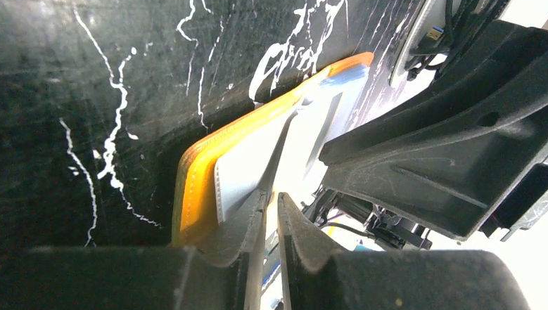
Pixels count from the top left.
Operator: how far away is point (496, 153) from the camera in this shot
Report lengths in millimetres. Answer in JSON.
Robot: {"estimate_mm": 144}
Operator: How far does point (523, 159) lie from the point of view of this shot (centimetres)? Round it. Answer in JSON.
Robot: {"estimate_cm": 13}
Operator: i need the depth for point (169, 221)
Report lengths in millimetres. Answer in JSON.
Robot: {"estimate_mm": 101}
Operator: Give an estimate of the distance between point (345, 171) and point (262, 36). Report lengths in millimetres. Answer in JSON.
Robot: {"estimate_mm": 93}
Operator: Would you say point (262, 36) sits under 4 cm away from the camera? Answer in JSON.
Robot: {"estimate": false}
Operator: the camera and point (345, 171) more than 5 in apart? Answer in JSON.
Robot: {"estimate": true}
